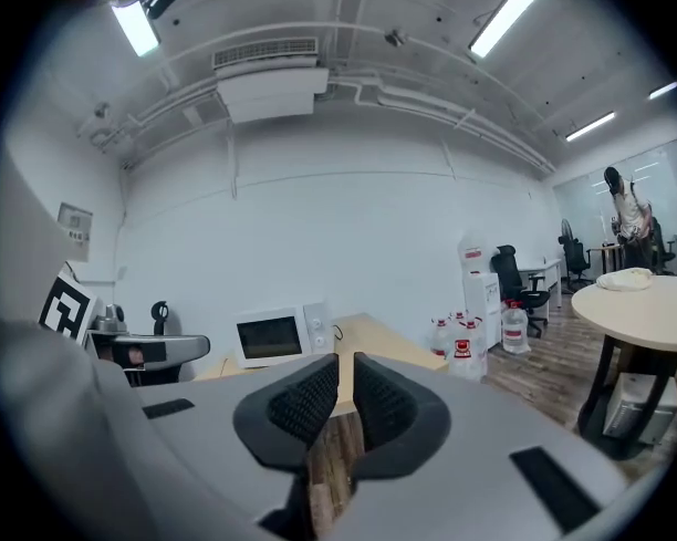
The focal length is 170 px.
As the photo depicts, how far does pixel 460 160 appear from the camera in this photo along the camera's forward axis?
200.8cm

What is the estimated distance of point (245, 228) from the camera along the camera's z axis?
150.3cm

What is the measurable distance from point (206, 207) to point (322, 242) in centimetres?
130.3

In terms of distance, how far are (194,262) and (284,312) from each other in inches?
57.27

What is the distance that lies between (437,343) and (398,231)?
1.235m

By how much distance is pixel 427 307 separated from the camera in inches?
66.73

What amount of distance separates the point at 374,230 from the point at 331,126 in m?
1.444

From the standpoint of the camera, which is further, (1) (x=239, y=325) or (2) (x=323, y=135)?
(2) (x=323, y=135)

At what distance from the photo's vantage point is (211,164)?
1483 millimetres

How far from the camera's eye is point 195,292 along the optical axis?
1398 mm

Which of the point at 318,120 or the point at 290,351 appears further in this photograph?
the point at 318,120

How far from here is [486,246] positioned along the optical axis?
1626 millimetres

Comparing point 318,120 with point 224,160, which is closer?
point 224,160

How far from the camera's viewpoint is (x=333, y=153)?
1.682 metres

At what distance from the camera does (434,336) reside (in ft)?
4.934

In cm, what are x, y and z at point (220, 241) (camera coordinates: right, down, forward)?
(-115.8, -28.1, 146.3)

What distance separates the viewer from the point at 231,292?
1450 mm

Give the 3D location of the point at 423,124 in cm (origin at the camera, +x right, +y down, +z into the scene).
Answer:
(129.5, -229.1, 194.9)

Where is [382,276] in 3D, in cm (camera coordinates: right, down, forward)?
(43.7, 5.6, 164.8)

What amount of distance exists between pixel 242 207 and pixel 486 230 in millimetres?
3145

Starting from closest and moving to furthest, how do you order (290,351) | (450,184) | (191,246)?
(290,351), (191,246), (450,184)

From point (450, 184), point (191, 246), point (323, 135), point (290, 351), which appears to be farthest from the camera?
point (450, 184)

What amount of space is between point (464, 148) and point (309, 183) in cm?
273.5
